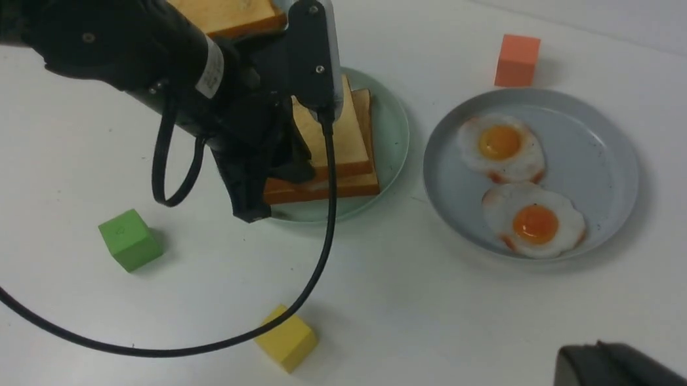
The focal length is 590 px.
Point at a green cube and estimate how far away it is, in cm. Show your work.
Location: (128, 240)
Edge pixels: (118, 215), (145, 263)
Size in the image = √((145 − 118)² + (263 − 215)²) = 55 px
Real size ≈ 4.8 cm
Depth = focal length × real size / size in the image = 590 × 4.8 / 55 = 51.5 cm
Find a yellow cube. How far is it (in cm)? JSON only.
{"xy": [285, 341], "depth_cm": 45.3}
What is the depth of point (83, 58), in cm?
30.3
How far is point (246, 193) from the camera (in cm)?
41.6
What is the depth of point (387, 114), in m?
0.59
